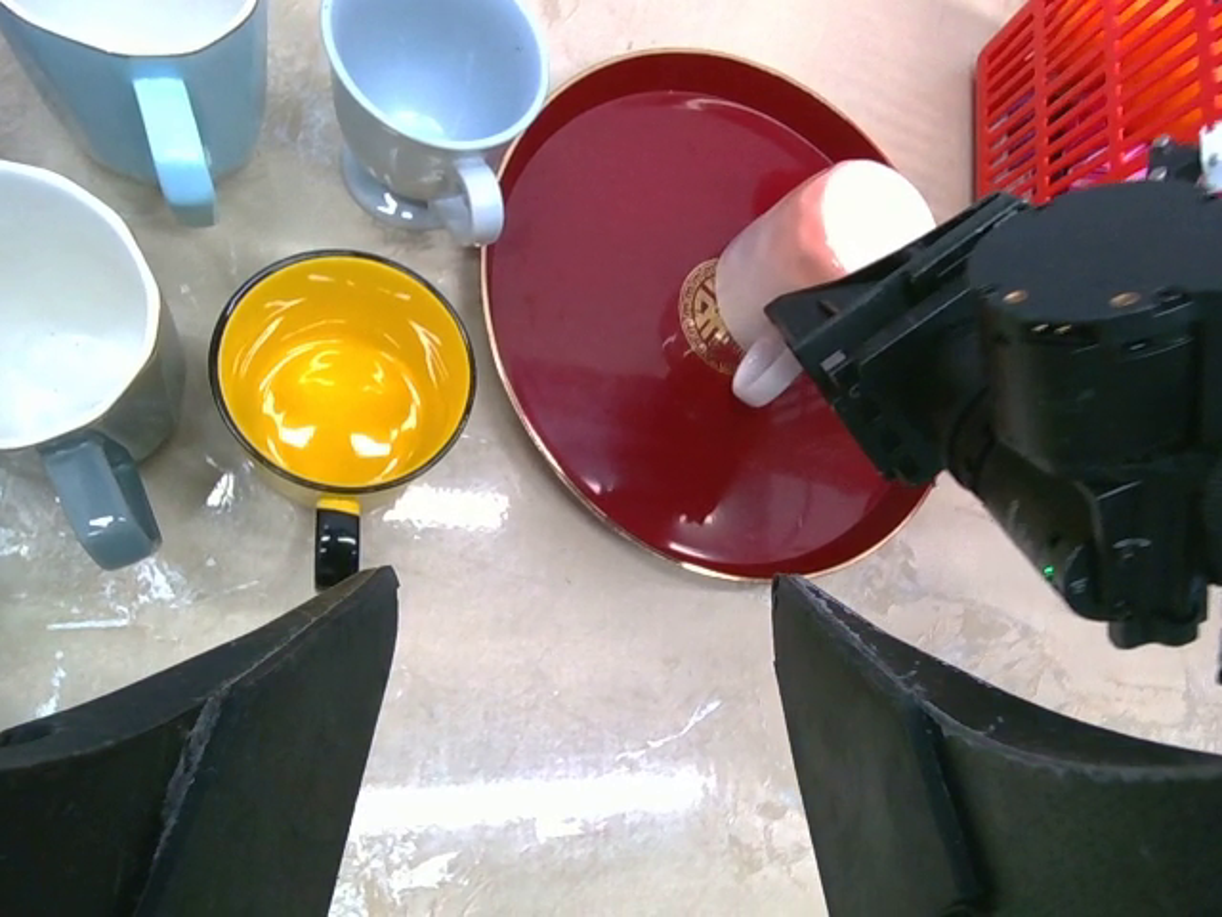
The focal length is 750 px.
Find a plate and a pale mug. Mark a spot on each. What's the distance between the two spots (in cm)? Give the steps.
Plate: pixel (659, 151), depth: about 42.6 cm
Pale mug: pixel (90, 354), depth: about 29.6 cm
Difference across the image: about 27.1 cm
Depth difference = 42.6 - 29.6 = 13.0 cm
Total distance = sqrt(difference across the image^2 + depth difference^2) = sqrt(27.1^2 + 13.0^2) = 30.1 cm
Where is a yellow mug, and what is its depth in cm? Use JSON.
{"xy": [340, 363], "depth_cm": 30.6}
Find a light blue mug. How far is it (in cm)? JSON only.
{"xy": [155, 81], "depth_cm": 23.4}
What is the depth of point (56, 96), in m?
0.25
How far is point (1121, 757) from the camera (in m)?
0.06
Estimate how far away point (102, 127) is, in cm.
26.0
